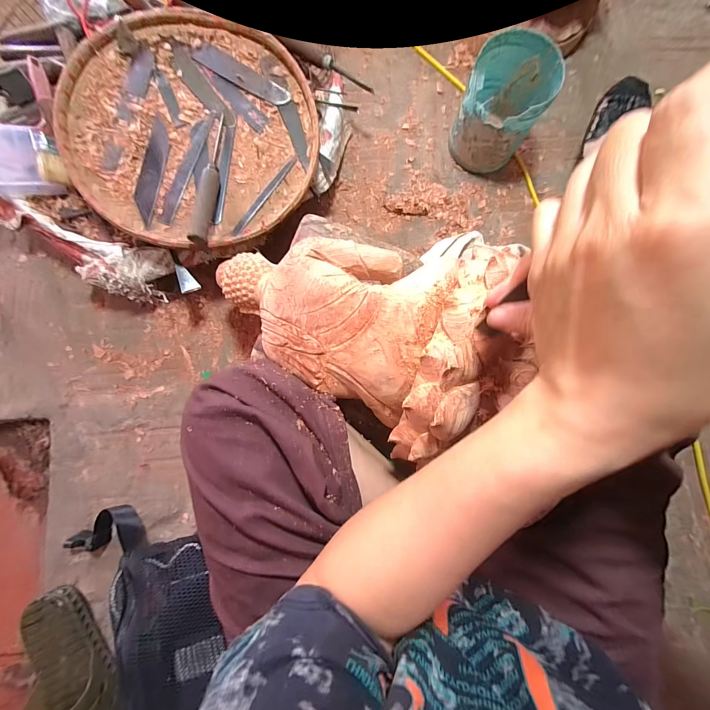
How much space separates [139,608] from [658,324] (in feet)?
1.651

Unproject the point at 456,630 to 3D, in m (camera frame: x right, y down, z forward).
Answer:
(0.081, 0.219, 0.249)

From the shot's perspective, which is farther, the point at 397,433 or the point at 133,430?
the point at 133,430

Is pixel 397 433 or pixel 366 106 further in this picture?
pixel 366 106

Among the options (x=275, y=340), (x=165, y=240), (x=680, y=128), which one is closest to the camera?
(x=680, y=128)

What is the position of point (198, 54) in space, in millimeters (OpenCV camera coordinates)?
(-201, -385, 401)

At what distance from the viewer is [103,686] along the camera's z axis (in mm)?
374

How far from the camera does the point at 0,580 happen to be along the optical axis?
46.8 centimetres

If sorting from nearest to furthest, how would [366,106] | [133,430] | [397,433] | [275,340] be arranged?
[397,433]
[275,340]
[133,430]
[366,106]

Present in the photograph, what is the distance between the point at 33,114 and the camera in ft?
1.400

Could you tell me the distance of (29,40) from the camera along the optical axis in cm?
45.4

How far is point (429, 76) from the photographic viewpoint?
1.726ft

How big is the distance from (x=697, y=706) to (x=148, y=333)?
3.025ft

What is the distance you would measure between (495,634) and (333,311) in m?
0.282

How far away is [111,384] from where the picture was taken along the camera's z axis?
454 millimetres

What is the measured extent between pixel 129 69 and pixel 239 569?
584 mm

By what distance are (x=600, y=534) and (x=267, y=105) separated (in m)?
0.570

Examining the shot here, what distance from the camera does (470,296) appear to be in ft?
0.783

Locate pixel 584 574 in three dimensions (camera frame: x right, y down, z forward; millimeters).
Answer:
(177, 169, 241)

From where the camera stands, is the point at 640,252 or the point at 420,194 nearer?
the point at 640,252

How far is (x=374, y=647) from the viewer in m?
0.183

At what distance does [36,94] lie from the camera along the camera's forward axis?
0.417m

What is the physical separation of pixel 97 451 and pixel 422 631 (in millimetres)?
476
